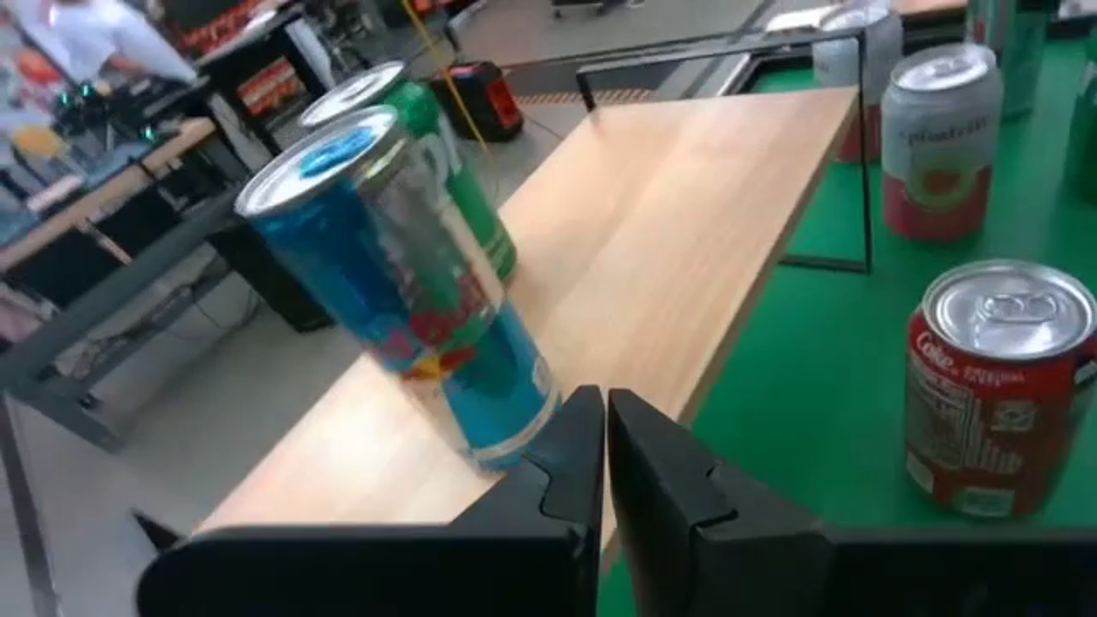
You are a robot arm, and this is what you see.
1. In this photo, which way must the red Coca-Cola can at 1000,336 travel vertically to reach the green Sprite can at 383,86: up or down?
Up.
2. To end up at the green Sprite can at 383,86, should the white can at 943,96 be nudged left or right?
Left.
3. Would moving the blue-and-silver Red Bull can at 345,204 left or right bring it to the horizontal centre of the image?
Right.
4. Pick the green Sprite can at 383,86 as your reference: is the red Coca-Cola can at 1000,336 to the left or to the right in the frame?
Right.
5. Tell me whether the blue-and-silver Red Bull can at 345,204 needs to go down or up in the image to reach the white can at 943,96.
Up.
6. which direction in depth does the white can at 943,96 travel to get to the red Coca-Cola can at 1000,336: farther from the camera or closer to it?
Closer.
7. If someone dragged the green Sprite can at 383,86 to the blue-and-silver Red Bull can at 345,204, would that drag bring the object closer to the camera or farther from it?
Closer.
